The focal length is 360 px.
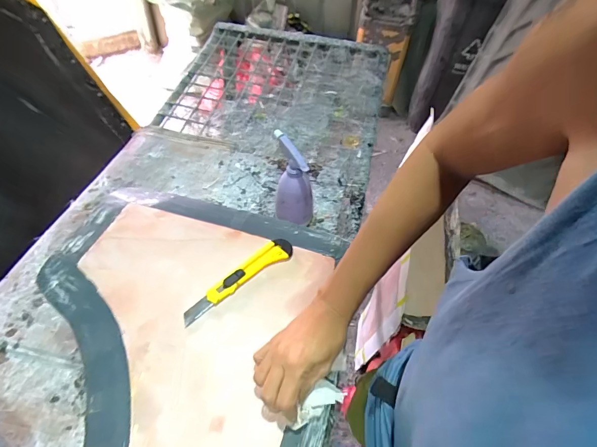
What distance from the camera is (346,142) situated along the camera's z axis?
973 millimetres

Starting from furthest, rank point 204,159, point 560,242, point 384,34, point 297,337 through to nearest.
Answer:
point 384,34
point 204,159
point 297,337
point 560,242

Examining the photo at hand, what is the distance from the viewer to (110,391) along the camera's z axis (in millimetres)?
423

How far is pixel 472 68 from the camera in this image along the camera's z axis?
1.935 meters

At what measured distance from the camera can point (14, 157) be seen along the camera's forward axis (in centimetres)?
117.1

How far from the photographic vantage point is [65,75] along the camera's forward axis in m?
1.226

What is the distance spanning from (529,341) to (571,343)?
0.027m

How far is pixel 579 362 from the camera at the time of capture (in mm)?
188

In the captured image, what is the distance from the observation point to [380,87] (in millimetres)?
1117

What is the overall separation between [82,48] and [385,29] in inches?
66.80

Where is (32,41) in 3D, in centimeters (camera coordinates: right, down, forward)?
(-82.1, -56.1, 111.7)

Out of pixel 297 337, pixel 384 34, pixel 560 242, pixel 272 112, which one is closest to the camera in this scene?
pixel 560 242

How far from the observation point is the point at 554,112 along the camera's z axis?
21.4 centimetres

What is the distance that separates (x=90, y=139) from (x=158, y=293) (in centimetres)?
110.2

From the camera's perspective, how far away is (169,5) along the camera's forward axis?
1.639 metres

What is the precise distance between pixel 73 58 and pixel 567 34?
57.38 inches

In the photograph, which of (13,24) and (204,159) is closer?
(204,159)

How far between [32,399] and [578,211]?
29.18 inches

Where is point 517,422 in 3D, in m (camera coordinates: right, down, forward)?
(0.140, 0.127, 0.231)

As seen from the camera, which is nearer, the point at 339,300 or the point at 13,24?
the point at 339,300

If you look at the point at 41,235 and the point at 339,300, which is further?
the point at 41,235

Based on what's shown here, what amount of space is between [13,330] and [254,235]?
0.457 meters

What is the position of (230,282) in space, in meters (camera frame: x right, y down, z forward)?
(-0.097, 0.083, 0.511)
